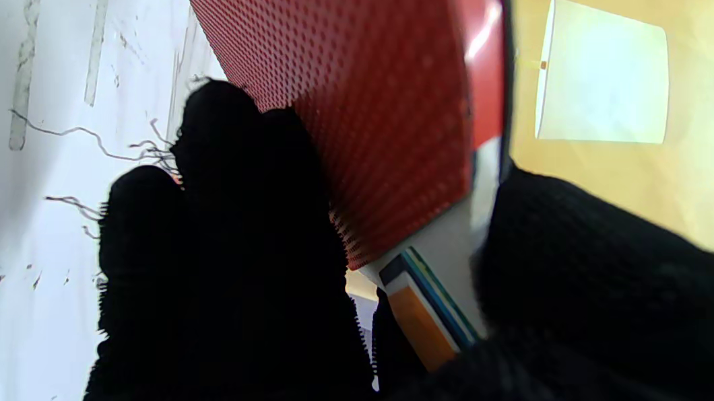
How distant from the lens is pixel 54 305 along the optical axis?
9.14 inches

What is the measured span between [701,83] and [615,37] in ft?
0.420

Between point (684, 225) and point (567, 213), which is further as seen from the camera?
point (684, 225)

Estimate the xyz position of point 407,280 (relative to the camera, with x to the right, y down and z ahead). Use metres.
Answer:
(0.012, 0.019, 0.091)

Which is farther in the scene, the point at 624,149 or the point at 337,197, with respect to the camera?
the point at 624,149

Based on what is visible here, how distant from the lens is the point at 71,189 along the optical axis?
0.225 meters

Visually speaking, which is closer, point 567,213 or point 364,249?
point 567,213

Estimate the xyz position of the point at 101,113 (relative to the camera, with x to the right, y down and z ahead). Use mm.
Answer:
(-175, -60, 237)

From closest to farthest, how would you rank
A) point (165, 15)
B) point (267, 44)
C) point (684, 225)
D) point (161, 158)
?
point (267, 44) < point (165, 15) < point (161, 158) < point (684, 225)

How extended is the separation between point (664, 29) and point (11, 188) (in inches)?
30.54

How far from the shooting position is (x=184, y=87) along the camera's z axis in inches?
13.24

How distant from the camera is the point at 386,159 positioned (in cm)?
7.8

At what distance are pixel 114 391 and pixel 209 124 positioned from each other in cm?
6.3

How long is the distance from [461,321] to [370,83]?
55 millimetres

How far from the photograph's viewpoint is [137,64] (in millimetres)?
264

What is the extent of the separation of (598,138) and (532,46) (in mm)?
159

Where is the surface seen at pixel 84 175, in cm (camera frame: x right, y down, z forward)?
(-18.4, -1.7, 23.3)

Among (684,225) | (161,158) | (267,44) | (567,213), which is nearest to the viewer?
(567,213)

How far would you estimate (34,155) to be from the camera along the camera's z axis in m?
0.192

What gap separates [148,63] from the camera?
27.6 cm

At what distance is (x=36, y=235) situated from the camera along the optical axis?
0.675 ft

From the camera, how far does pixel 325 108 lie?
3.48 inches
